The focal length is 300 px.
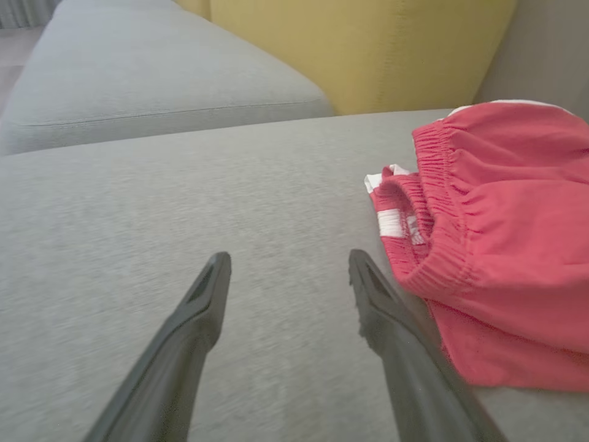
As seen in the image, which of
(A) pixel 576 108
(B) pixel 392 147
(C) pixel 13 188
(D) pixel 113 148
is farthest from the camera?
(A) pixel 576 108

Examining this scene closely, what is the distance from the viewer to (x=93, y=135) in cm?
40.9

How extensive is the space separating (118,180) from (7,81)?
6.175 feet

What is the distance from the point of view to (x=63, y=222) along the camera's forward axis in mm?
180

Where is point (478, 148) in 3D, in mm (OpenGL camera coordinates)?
(110, 43, -181)

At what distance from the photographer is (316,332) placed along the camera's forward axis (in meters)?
0.140

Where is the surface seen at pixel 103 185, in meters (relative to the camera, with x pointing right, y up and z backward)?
(-0.140, 0.026, -0.216)

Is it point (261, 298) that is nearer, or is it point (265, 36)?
point (261, 298)

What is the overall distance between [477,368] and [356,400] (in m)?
0.058

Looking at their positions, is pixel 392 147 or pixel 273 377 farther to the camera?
pixel 392 147

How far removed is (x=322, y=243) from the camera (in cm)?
18.4

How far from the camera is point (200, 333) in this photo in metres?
0.076

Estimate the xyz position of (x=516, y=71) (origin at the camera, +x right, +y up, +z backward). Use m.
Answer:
(0.442, 0.297, -0.600)

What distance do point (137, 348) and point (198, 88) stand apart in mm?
464

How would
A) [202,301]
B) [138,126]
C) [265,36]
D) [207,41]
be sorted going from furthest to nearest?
[265,36]
[207,41]
[138,126]
[202,301]

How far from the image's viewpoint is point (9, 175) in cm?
22.5

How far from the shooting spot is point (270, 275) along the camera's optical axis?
161 millimetres

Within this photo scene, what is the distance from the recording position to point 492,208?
5.69 inches

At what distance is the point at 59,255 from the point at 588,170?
1.026 ft

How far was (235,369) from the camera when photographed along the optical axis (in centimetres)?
12.3

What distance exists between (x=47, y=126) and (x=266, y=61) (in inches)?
17.14

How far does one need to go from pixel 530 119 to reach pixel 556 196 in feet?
0.238

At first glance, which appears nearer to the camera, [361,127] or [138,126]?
[361,127]
